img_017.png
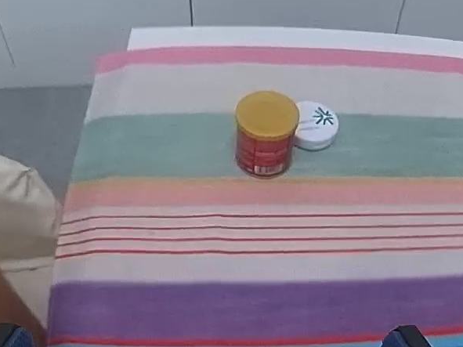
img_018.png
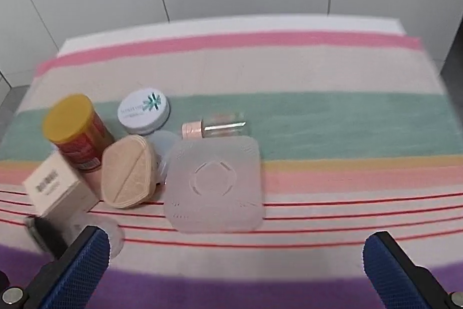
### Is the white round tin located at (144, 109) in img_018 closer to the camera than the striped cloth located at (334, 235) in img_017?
yes

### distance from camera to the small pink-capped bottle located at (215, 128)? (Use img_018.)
29.5 cm

